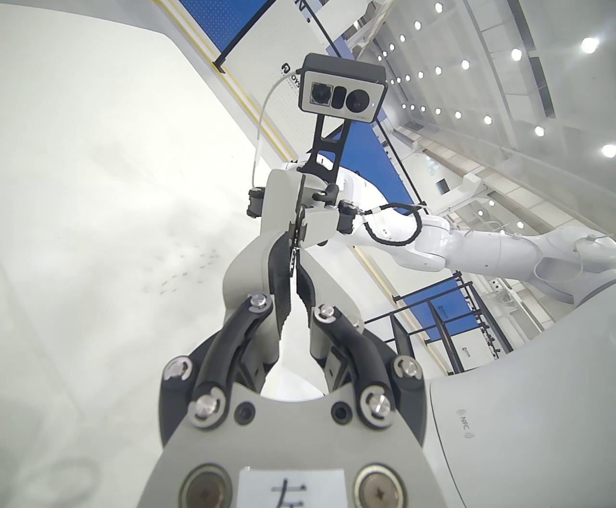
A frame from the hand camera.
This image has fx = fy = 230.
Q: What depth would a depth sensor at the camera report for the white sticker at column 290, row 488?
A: Close to 5 cm.
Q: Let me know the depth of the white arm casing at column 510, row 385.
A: The camera is 31 cm from the white arm casing at column 510, row 385.
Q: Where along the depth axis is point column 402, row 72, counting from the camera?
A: Somewhere near 548 cm.
